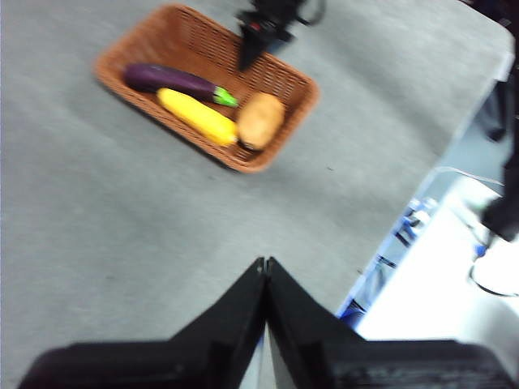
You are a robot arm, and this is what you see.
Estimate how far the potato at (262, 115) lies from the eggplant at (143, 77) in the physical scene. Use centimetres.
19.4 cm.
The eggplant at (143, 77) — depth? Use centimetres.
55.9 cm.
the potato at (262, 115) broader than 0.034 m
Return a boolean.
True
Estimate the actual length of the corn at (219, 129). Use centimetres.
14.3 cm.
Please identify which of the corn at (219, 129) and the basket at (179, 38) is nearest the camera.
The corn.
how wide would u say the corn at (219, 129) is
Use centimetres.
3.7 cm.
